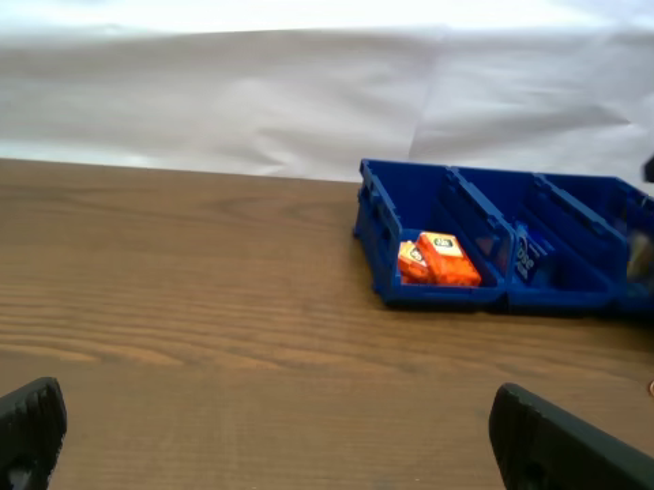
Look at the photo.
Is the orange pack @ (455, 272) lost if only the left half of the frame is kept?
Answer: yes
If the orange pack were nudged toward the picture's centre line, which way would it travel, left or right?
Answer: left
